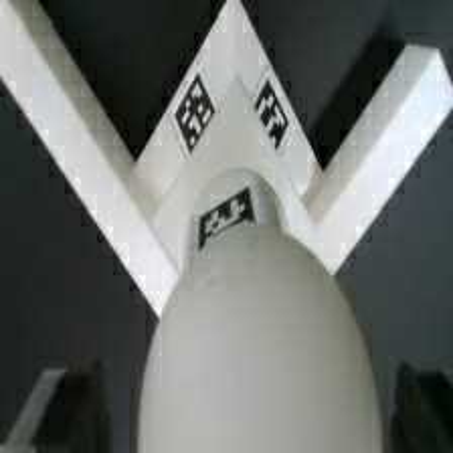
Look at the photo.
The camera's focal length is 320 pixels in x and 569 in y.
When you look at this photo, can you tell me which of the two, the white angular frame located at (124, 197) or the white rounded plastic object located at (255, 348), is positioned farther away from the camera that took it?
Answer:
white angular frame
